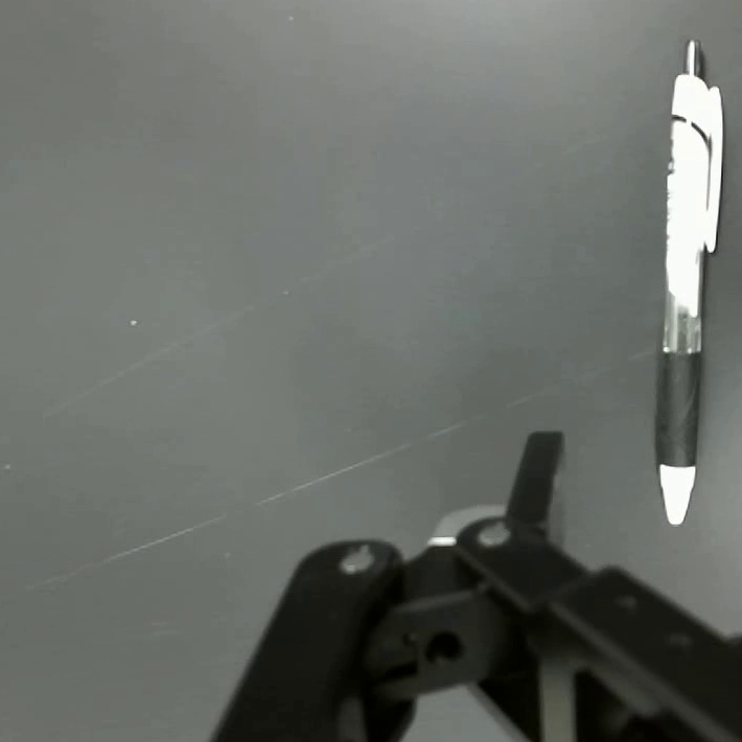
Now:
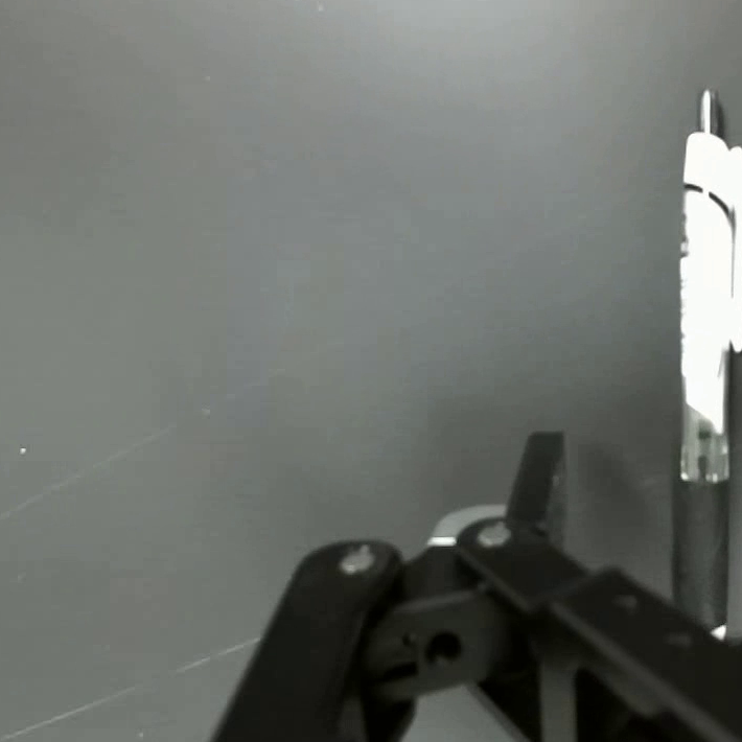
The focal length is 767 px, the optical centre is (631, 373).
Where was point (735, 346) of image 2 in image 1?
[708, 247]
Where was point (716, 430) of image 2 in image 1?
[692, 313]
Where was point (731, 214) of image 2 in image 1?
[708, 140]
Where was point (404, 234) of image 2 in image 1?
[445, 151]
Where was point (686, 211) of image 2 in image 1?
[673, 137]
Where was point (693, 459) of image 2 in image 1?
[673, 335]
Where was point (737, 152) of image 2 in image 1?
[714, 91]
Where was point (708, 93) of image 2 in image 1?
[692, 43]
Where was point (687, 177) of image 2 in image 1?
[674, 110]
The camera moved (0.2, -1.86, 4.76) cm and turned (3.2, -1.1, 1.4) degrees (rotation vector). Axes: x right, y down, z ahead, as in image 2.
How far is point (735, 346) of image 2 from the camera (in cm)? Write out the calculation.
Match in image 1: (708, 247)
Lens distortion: small
Corrected for the turn = (708, 247) rotated by (-3.2, 1.1, -1.4) degrees = (720, 288)
Disparity in y = 288 - 346 = -58 px
Pixels from centre = 288 - 373 = -85 px
Depth = (focal length * move down - pixels from centre * move ahead) / disparity = (767 * (-1.86) - (-85) * 4.76) / (-58) = (-1426.62 - (-404.6)) / (-58) = -1022.02 / (-58) = 17.6 cm
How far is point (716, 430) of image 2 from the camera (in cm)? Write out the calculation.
Match in image 1: (692, 313)
Lens distortion: small
Corrected for the turn = (692, 313) rotated by (-3.2, 1.1, -1.4) degrees = (706, 354)
Disparity in y = 354 - 430 = -76 px
Pixels from centre = 354 - 373 = -19 px
Depth = (focal length * move down - pixels from centre * move ahead) / disparity = (767 * (-1.86) - (-19) * 4.76) / (-76) = (-1426.62 - (-90.44)) / (-76) = -1336.18 / (-76) = 17.6 cm
